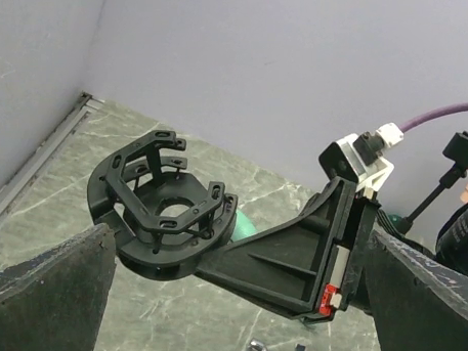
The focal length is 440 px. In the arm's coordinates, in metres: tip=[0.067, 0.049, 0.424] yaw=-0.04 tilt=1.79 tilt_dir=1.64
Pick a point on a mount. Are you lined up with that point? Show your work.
Mount: pixel (158, 195)
Going straight down, the gripper lands: below the image
Offset right in the image ≈ -0.017 m
Offset up in the image ≈ 0.148 m
Image right, in the arm's axes = (cos(yaw), sin(yaw)) = (cos(-0.04), sin(-0.04)) = (0.999, -0.040)
Image up, in the arm's axes = (-sin(yaw), cos(yaw)) = (0.040, 0.999)
Move = offset right · image right + offset up · image up = -0.017 · (0.999, -0.040) + 0.148 · (0.040, 0.999) = (-0.011, 0.149) m
Goal = tip + move = (0.067, 0.049) + (-0.011, 0.149) = (0.056, 0.198) m
Length of the move = √((-0.011)² + 0.149²) = 0.149 m
Lined up (within 0.02 m)? 0.149 ≥ 0.02, so no
